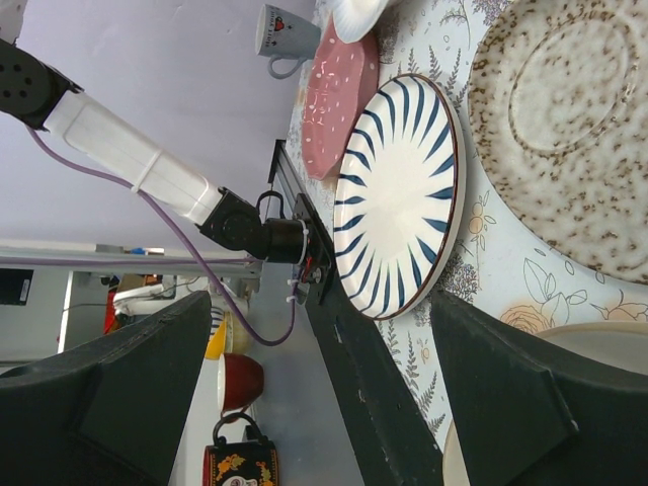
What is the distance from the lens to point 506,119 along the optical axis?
0.740 ft

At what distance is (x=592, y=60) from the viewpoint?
18.0 centimetres

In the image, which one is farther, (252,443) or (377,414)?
(252,443)

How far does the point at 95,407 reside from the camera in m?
0.074

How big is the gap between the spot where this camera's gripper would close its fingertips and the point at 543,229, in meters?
0.117

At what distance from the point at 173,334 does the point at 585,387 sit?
97 mm

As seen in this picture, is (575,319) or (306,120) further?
(306,120)

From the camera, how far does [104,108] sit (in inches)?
17.22

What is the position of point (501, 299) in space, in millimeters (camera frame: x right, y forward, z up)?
(102, 228, -30)

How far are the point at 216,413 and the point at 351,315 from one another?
0.656m

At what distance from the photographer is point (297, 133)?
0.685 m

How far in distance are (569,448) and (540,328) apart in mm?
154

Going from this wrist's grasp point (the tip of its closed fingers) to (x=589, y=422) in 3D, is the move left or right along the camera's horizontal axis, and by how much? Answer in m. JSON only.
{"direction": "right", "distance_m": 0.042}

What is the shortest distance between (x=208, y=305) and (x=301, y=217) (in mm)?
464

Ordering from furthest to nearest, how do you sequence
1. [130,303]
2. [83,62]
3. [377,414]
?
[130,303] → [83,62] → [377,414]

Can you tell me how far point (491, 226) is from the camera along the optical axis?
0.240 metres

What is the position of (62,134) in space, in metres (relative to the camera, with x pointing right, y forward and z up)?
(-0.277, 0.416, 0.120)

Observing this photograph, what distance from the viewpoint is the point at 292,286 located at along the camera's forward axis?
24.74 inches

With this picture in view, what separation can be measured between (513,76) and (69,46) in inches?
26.73

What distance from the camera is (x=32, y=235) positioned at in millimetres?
769

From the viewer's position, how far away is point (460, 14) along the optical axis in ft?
0.926

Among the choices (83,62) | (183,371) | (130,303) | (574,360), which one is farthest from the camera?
(130,303)

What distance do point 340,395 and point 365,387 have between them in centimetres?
6.2

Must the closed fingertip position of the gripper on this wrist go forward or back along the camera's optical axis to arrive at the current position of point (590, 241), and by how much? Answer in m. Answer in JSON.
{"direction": "forward", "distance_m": 0.023}

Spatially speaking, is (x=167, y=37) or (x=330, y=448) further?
(x=167, y=37)

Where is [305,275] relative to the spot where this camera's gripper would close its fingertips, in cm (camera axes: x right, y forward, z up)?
(-2.5, 39.8, -2.0)

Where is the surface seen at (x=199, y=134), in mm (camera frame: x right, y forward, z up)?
(-233, 743, 212)
